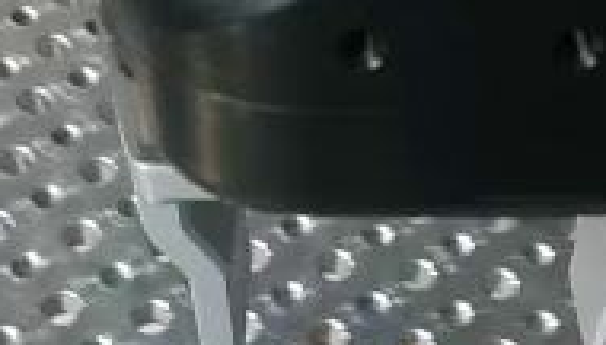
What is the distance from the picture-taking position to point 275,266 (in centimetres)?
22.9

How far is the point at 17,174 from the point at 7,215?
0.013m

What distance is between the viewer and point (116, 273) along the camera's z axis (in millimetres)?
227

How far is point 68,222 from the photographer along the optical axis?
23.4cm

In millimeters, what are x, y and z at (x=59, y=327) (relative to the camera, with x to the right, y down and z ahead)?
(-54, 34, 216)

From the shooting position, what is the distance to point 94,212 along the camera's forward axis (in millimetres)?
236

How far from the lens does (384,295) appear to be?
0.746ft

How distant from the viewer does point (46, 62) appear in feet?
0.872

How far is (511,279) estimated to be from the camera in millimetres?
233

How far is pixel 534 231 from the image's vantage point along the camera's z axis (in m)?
0.242

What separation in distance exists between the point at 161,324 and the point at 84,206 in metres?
0.037

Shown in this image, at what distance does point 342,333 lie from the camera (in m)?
0.221

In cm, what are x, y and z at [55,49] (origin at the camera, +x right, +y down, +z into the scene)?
(-6.7, -3.3, 27.3)

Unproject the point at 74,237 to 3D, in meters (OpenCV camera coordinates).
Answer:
(-0.054, 0.016, 0.233)
